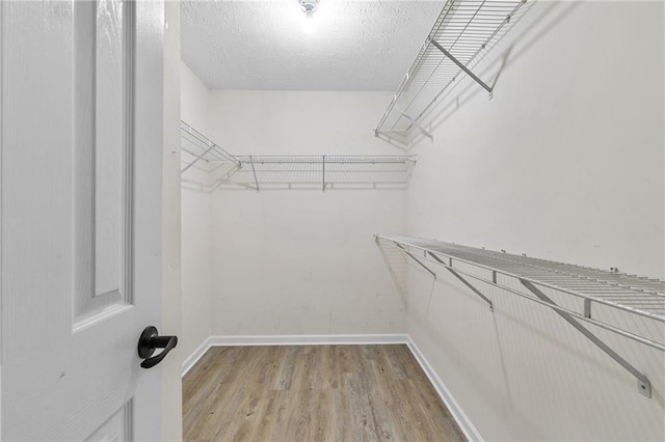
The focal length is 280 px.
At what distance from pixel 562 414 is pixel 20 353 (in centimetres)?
135

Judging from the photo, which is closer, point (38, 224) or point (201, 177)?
point (38, 224)

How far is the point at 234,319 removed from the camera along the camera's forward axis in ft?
8.73

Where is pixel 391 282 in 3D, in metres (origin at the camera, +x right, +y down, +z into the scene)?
(0.56, 0.59, 2.69)

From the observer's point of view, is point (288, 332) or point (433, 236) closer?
point (433, 236)

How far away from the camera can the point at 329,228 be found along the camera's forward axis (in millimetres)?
2697

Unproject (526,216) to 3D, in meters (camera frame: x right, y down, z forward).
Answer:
(0.75, -0.02, 1.09)

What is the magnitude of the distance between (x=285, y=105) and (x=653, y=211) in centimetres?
256

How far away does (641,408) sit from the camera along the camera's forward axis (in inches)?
27.2

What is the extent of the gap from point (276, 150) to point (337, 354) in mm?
1912

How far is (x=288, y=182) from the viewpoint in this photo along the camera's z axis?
269 cm

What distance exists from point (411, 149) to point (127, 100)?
90.8 inches

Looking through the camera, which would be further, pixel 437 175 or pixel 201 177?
pixel 201 177

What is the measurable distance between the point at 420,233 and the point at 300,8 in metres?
1.73

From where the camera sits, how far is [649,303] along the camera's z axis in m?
0.55

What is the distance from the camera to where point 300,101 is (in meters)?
2.67

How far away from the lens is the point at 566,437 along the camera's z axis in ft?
2.95

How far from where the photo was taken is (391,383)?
6.59ft

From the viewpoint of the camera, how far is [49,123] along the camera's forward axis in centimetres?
38

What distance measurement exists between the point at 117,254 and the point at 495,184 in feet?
4.56

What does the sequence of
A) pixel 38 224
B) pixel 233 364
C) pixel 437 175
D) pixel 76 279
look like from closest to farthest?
pixel 38 224
pixel 76 279
pixel 437 175
pixel 233 364

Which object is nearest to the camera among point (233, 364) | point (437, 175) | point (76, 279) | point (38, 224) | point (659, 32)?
point (38, 224)

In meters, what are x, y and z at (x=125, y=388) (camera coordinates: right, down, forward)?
(-0.39, 0.31, 0.53)
